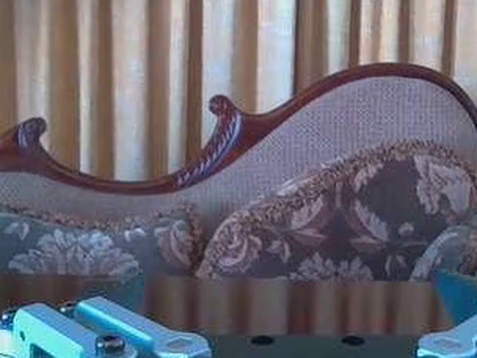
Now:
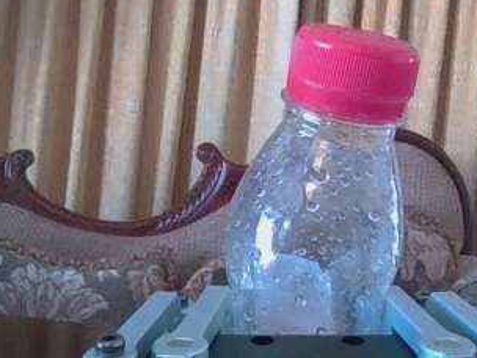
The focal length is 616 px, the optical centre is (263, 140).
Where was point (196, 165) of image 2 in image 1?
[209, 119]
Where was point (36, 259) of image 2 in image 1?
[62, 225]
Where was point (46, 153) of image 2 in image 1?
[55, 120]
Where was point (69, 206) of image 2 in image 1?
[86, 170]
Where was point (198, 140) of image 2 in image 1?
[207, 94]
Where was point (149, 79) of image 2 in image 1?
[152, 36]
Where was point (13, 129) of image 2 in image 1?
[20, 99]
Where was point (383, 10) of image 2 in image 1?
out of view
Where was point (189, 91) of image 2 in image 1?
[193, 46]
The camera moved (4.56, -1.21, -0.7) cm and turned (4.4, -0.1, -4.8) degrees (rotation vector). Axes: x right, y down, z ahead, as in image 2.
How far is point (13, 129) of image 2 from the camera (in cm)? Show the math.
In image 1: (20, 99)
Lens distortion: small
Without the rotation = (20, 99) rotated by (-4.4, 0.1, 4.8) degrees = (24, 126)
Parallax in x = 24 − 13 = 11 px
Pixels from centre = 24 − 263 = -239 px
Depth = (focal length × move right − pixels from centre × move ahead) / parallax = (616 × 4.56 − (-239) × (-0.7)) / 11 = (2808.96 − 167.3) / 11 = 2641.66 / 11 = 240.2 cm
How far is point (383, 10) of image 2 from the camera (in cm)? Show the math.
In image 1: out of view, so can't triangulate
Estimated depth ≈ 240.7 cm
